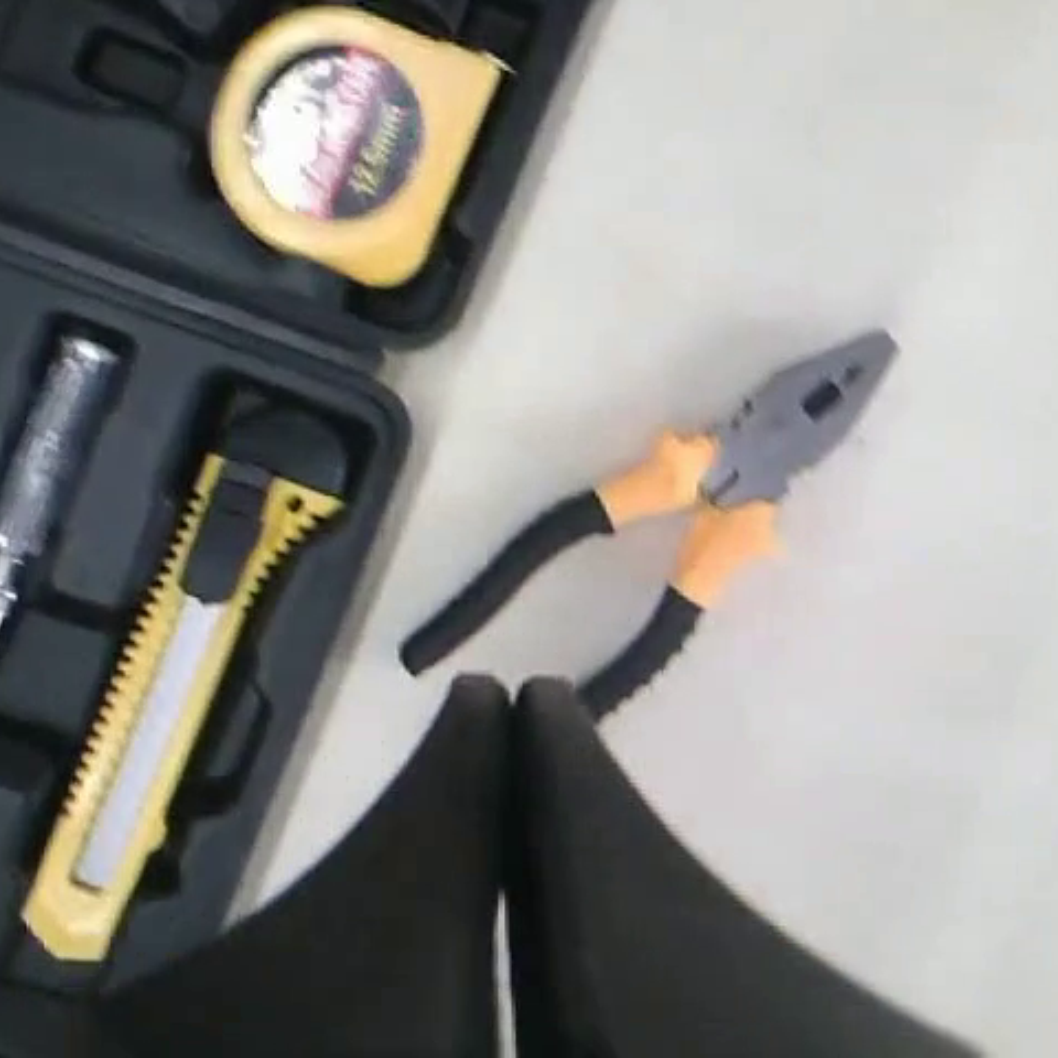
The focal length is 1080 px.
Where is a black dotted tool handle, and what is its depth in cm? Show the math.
Pixel: (578, 519)
Edge pixels: (402, 654), (601, 505)
Size in the image = √((601 - 402)² + (654 - 505)²) = 249 px
Actual size ≈ 6.6 cm
Distance from the camera = focal length × actual size / size in the image = 1080 × 6.6 / 249 = 28.6 cm
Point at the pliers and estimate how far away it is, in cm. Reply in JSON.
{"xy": [735, 468], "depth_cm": 28.3}
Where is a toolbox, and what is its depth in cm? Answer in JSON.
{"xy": [5, 164], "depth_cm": 25.0}
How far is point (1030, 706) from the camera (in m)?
0.310
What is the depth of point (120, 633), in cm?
26.9
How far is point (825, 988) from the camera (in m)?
0.063
